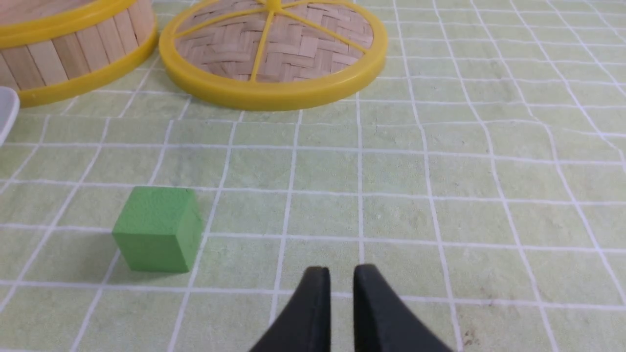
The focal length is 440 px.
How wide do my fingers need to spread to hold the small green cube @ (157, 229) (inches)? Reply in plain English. In reality, the small green cube @ (157, 229) is 2.0 inches wide.
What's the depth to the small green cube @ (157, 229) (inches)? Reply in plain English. The small green cube @ (157, 229) is at a depth of 9.2 inches.
